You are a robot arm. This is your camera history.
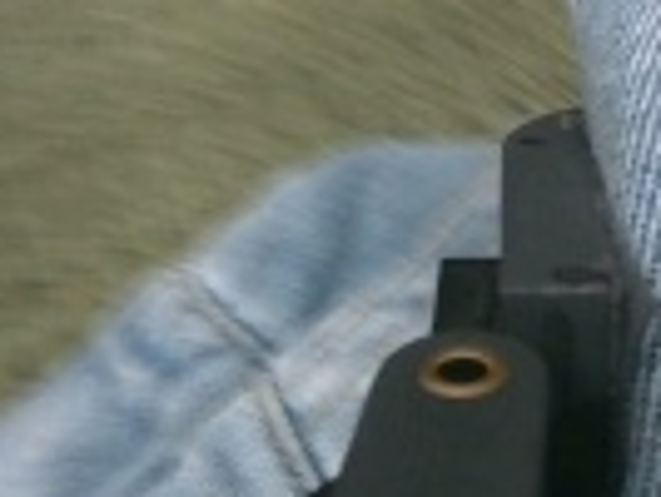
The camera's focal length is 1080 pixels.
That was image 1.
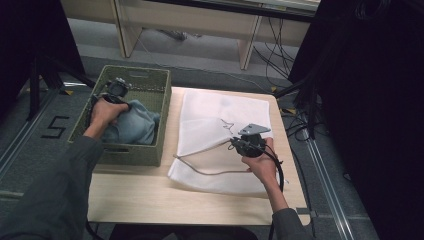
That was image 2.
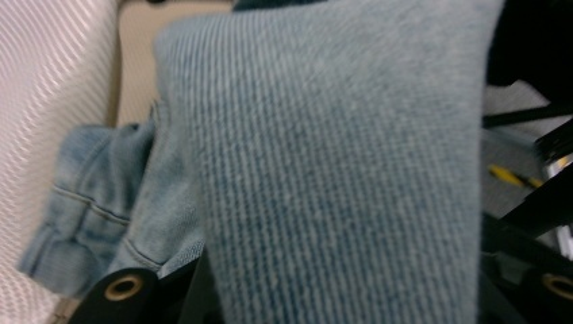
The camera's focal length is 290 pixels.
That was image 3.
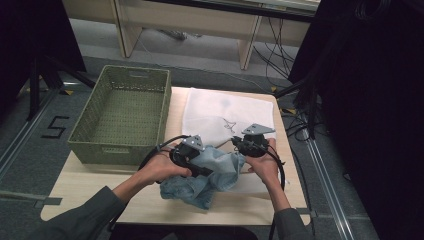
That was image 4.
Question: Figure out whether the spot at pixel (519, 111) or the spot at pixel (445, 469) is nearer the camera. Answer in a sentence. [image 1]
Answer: In the depth comparison of the spot at pixel (445, 469) and the spot at pixel (519, 111), the closer one is the spot at pixel (445, 469).

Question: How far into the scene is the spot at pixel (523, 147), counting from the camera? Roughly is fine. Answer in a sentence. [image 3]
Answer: From the lens, the spot at pixel (523, 147) is about 94 centimetres away.

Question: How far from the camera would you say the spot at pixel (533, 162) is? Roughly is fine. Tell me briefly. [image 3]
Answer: The spot at pixel (533, 162) sits 93 centimetres from the camera.

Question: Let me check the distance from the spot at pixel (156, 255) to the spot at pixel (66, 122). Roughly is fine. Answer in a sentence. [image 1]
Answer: The spot at pixel (156, 255) and the spot at pixel (66, 122) are 4 centimetres apart.

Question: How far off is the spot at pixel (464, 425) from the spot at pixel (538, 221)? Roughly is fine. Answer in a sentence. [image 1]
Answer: The distance from the spot at pixel (538, 221) to the spot at pixel (464, 425) is 3 centimetres.

